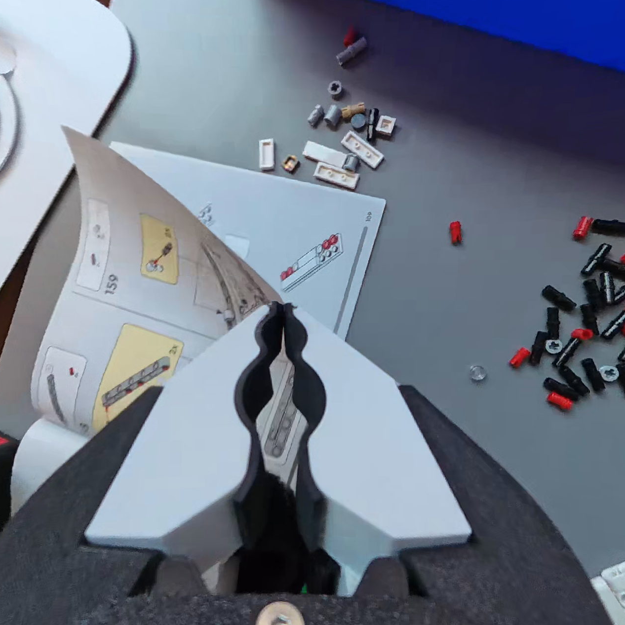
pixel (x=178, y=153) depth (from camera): 24.9 cm.
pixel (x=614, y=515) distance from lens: 20.1 cm.
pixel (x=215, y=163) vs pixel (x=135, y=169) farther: Pixel (x=215, y=163).
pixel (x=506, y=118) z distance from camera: 22.2 cm.
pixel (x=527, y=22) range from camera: 20.9 cm.
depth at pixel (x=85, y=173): 22.0 cm.
